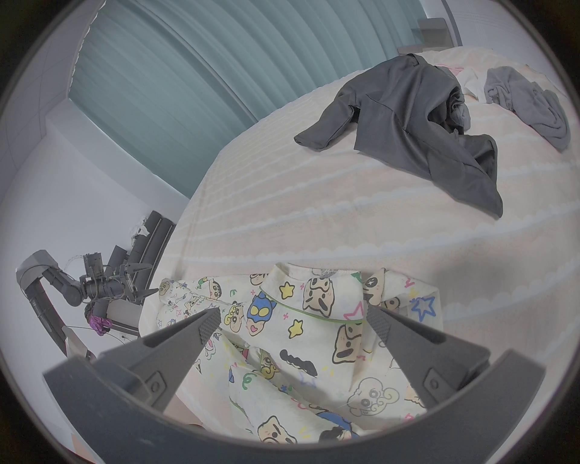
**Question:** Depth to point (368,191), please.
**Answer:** 8.5 inches

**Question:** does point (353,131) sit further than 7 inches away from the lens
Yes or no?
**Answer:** yes

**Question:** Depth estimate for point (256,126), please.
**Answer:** 37.9 inches

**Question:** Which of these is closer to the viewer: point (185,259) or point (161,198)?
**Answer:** point (185,259)

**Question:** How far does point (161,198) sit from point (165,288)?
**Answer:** 84.2 inches

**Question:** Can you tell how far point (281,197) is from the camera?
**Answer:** 13.0 inches

